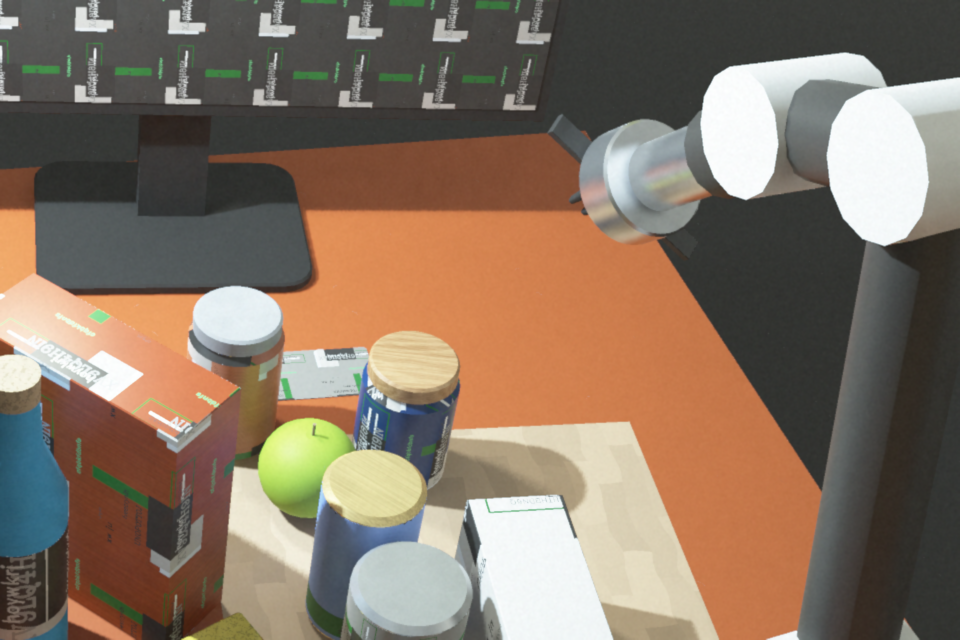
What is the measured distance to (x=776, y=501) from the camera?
1.282 meters

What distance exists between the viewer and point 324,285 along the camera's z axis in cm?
139.3

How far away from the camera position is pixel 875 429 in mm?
890

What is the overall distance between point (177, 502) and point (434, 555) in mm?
159

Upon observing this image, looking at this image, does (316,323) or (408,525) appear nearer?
(408,525)

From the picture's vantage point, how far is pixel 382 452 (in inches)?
42.54

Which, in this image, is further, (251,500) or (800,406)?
(800,406)

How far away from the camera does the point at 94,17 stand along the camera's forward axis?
1.268 m

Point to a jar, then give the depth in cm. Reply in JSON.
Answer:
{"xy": [242, 356], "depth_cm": 115.7}

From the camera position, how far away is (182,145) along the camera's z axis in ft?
4.496

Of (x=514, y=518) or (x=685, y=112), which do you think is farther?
(x=685, y=112)

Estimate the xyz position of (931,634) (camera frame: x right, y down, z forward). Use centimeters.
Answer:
(58.1, 40.5, 218.7)

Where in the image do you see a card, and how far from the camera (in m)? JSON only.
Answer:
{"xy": [322, 373], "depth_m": 1.309}

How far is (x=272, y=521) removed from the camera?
1185mm

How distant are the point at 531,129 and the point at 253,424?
180.9 centimetres

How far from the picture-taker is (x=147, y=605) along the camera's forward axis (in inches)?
41.79

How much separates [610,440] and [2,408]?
525 mm

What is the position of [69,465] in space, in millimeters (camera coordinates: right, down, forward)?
(-249, 88, 1029)

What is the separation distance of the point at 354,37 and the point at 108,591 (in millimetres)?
485
